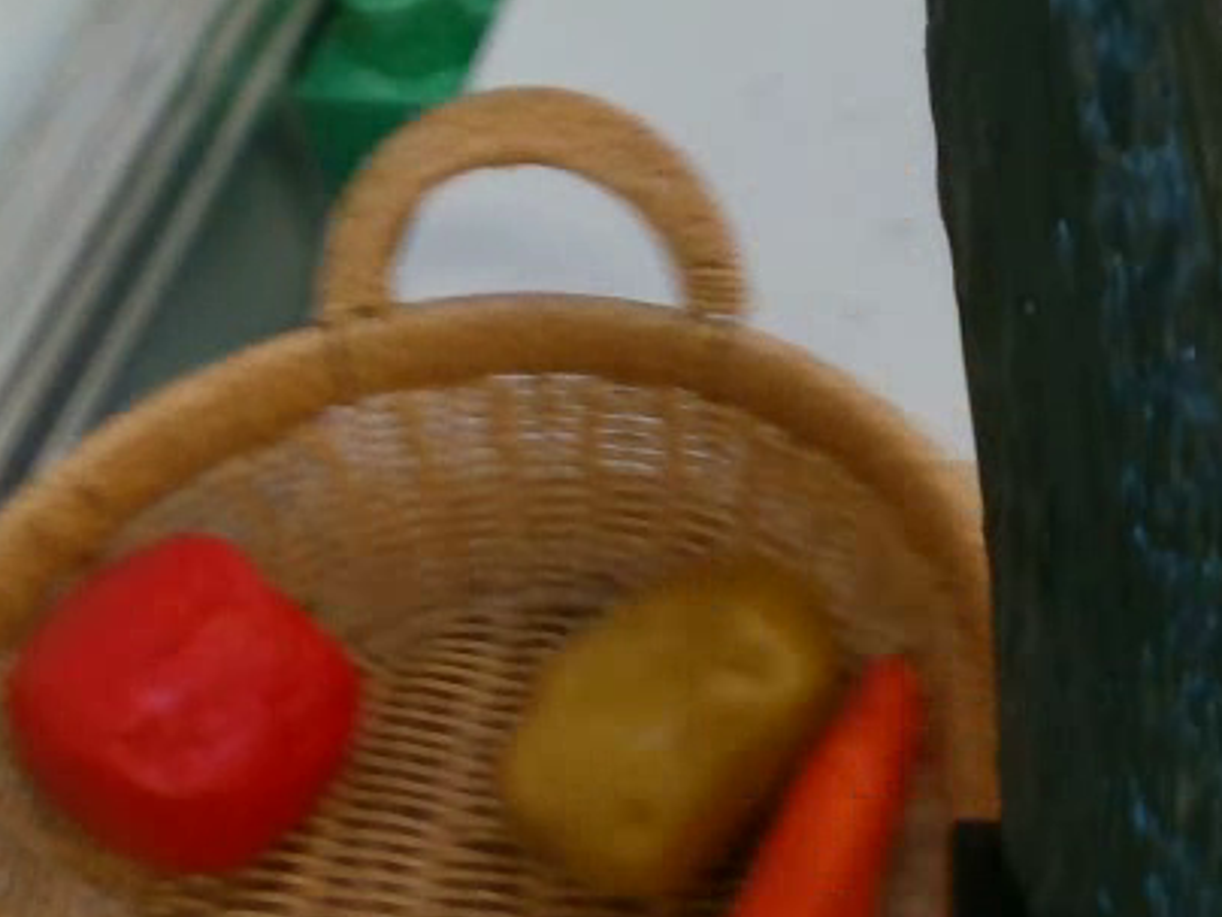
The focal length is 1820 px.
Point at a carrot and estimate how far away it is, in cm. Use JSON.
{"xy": [818, 842], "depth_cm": 38.9}
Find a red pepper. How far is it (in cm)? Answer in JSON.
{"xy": [176, 700], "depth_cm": 39.9}
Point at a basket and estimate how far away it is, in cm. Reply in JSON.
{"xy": [291, 879], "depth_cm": 44.2}
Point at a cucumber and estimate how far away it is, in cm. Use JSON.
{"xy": [1123, 482], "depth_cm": 14.6}
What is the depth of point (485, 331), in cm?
44.9
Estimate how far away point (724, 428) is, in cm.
45.5
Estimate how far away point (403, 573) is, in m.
0.47
